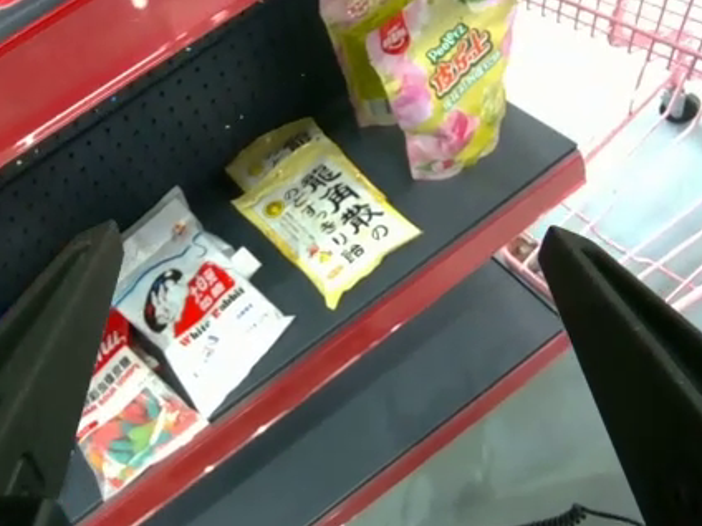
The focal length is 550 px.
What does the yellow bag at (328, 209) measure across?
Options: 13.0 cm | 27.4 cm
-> 13.0 cm
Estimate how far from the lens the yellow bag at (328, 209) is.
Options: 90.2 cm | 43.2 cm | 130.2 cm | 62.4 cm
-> 62.4 cm
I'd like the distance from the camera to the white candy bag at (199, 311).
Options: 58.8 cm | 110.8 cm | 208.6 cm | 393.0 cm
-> 58.8 cm
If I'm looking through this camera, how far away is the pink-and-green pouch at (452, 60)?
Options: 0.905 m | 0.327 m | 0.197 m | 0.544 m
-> 0.544 m
